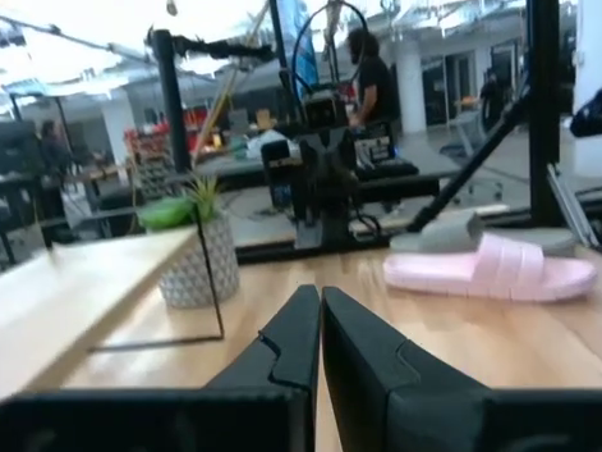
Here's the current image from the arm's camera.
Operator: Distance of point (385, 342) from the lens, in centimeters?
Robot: 7.3
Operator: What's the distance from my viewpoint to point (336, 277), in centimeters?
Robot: 52.2
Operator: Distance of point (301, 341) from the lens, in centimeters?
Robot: 7.3
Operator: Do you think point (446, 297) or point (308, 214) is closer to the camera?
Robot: point (446, 297)
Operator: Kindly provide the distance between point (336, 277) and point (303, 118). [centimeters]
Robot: 23.0
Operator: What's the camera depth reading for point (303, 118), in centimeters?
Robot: 58.9
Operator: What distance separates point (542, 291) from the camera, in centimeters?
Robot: 42.2
